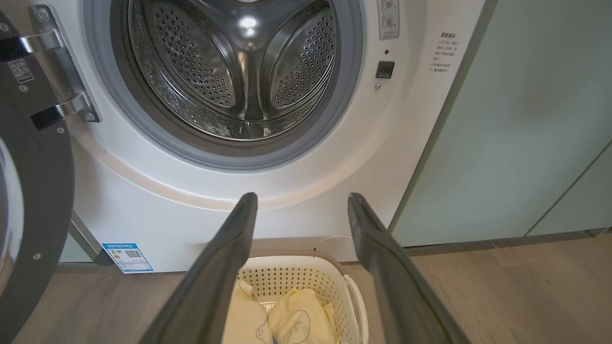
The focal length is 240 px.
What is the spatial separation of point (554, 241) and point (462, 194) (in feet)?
1.884

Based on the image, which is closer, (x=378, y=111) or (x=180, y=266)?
(x=378, y=111)

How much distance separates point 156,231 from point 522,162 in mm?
708

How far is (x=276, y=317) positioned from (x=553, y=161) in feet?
2.091

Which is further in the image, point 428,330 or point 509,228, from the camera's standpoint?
point 509,228

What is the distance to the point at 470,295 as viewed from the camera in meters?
0.579

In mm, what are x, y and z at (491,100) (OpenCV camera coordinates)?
(279, -108, 347)

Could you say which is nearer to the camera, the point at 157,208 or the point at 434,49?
the point at 434,49

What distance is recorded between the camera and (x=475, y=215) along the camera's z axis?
1.749 feet

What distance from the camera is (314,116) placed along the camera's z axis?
0.366 meters

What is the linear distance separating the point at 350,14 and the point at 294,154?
0.685ft

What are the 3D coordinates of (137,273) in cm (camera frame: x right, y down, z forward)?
(-40.5, 24.6, 56.3)

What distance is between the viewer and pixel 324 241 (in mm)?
524

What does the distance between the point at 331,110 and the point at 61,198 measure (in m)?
0.363

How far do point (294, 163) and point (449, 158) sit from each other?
10.54 inches

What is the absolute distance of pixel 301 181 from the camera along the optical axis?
425mm

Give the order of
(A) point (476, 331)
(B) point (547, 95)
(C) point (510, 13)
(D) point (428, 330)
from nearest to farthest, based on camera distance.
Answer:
(D) point (428, 330) → (C) point (510, 13) → (B) point (547, 95) → (A) point (476, 331)

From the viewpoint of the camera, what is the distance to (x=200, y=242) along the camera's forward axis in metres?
0.480

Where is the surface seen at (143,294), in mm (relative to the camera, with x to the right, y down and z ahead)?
(-367, 278, 527)

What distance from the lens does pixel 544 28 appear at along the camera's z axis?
0.287 meters

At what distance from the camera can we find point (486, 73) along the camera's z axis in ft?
1.043

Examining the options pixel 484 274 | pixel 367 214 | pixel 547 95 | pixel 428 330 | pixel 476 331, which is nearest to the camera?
pixel 428 330

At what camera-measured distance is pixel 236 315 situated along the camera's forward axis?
1.355ft
